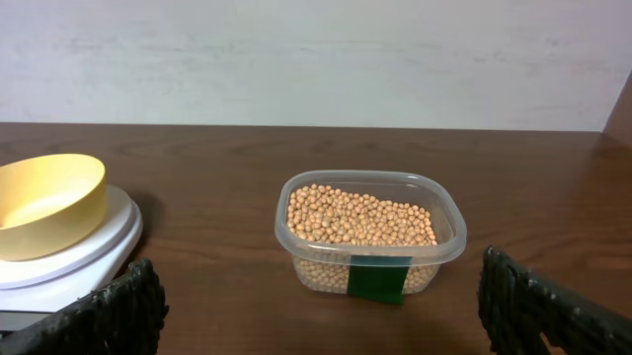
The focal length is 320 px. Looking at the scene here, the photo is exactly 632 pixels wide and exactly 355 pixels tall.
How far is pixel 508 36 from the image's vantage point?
53.9 cm

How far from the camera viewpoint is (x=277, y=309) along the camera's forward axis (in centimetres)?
27.7

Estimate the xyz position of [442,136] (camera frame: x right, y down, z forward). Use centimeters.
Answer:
(24.1, -7.3, 59.3)

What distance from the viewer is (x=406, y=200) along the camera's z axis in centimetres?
33.2

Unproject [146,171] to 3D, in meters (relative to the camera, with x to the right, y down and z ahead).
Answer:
(-0.246, -0.007, 0.471)

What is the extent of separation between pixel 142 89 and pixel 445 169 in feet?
1.776

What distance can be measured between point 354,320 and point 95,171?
0.284m

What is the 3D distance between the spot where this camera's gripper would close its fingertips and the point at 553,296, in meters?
0.059

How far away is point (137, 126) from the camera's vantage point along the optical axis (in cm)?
60.8

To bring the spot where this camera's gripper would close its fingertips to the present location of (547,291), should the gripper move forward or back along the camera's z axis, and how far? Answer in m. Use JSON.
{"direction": "back", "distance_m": 0.027}

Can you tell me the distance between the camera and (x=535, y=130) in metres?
0.622

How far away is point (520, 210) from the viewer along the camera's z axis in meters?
0.404

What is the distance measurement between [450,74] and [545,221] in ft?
0.997

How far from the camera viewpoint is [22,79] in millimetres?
570

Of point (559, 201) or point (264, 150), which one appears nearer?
point (559, 201)

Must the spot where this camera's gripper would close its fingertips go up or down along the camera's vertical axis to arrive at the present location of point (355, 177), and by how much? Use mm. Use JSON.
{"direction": "up", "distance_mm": 33}

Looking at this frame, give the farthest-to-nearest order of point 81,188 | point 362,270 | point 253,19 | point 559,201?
point 253,19 > point 559,201 > point 81,188 > point 362,270

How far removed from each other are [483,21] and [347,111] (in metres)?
0.269

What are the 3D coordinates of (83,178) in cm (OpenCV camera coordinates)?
(-23.5, 0.3, 32.5)

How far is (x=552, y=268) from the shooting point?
320 millimetres

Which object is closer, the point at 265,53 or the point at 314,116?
the point at 265,53

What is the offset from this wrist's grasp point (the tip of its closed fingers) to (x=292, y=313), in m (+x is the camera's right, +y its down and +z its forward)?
(-0.017, 0.083, 0.179)

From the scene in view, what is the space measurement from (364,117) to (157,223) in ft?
1.329

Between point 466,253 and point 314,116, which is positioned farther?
point 314,116

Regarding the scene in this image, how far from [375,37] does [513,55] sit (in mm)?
247

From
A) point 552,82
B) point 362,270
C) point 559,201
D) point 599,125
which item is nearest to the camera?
point 362,270

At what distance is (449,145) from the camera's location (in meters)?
0.561
